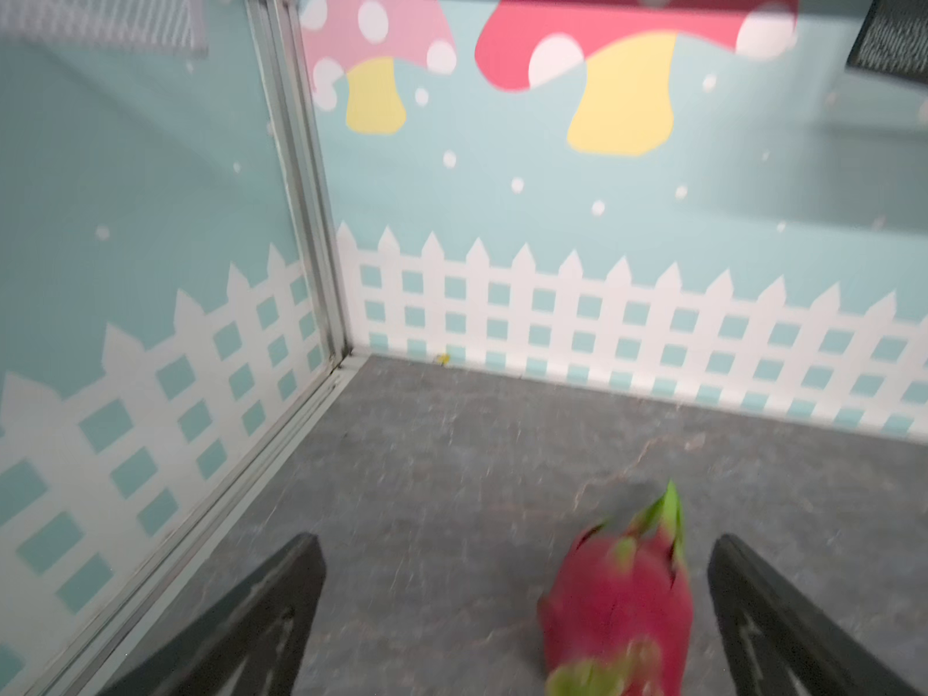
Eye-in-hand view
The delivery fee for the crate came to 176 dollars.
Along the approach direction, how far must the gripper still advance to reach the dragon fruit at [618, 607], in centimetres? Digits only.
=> 6.9
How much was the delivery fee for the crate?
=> 176 dollars
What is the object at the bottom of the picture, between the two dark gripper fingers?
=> It is a dragon fruit.
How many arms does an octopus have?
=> Eight arms
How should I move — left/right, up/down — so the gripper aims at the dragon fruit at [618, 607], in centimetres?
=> right 6.0, down 13.7
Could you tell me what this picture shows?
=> A piece of fruit sits on a grey surface between two dark gripper fingers, with walls decorated with a picket fence and cartoon mushrooms around it.
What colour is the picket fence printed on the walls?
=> White
